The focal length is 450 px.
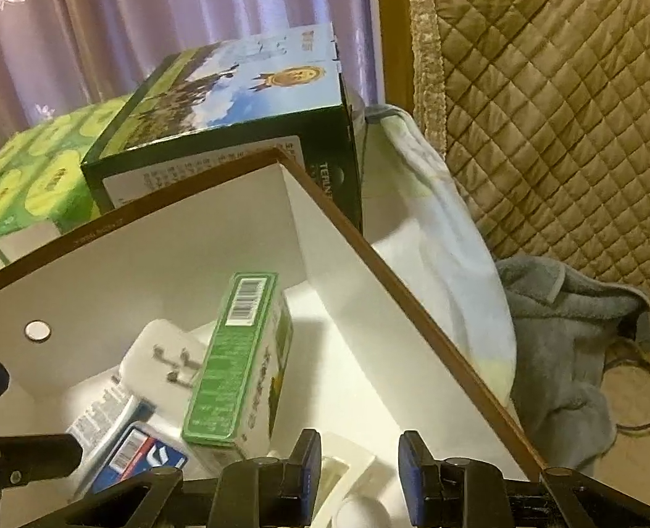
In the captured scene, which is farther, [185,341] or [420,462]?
[185,341]

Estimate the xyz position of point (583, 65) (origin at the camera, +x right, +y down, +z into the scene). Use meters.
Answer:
(0.258, -0.217, 0.393)

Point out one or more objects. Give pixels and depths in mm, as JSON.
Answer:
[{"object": "large green milk carton box", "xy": [231, 120], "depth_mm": 303}, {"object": "small white bottle", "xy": [362, 523], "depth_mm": 169}, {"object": "quilted beige cover", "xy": [576, 139], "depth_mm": 444}, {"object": "white plug adapter", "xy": [163, 361], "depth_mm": 260}, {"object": "grey towel", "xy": [564, 349], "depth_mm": 515}, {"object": "brown-rimmed white box", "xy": [349, 249], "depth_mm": 217}]

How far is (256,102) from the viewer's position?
31.9 cm

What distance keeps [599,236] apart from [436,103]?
268mm

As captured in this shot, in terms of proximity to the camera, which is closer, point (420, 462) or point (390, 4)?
point (420, 462)

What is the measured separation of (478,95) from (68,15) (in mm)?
1289

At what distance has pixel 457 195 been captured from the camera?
0.390 m

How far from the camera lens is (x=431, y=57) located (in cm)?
41.4

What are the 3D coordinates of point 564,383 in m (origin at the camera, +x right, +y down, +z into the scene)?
(0.302, 0.144, 0.513)

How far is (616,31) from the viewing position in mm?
368

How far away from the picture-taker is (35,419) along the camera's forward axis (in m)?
0.285

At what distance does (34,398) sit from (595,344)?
0.648m

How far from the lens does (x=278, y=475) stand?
3.64 inches

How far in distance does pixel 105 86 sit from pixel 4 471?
140.0 centimetres

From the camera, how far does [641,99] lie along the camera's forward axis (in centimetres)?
40.1

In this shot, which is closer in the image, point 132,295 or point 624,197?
point 132,295

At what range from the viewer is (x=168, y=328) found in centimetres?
27.2
